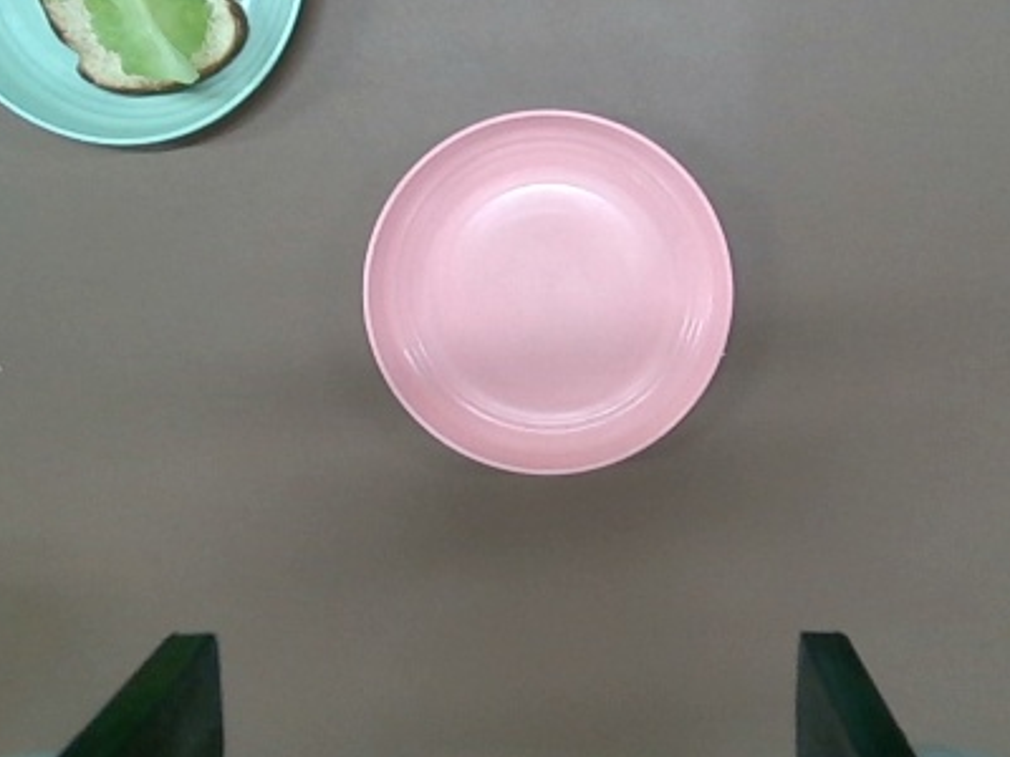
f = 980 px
Operator: Please work out how wide the pink plate at pixel 546,273 is.
A: 13 cm
B: 30 cm
C: 20 cm
D: 45 cm
Robot: C
Operator: How far away from the viewer does the pink plate at pixel 546,273 sit?
A: 108 cm
B: 55 cm
C: 28 cm
Robot: B
